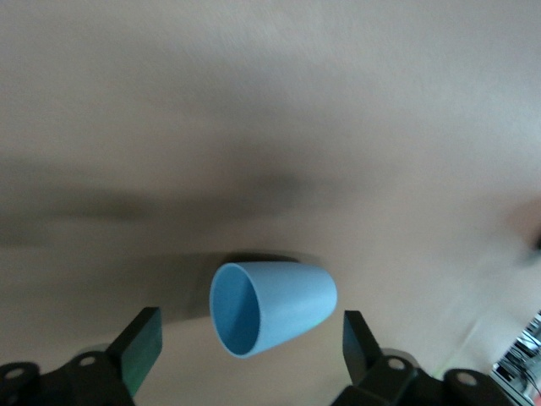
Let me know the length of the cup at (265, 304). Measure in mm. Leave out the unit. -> 119
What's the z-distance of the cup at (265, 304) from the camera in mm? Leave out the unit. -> 251
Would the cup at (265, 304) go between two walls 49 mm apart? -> No.
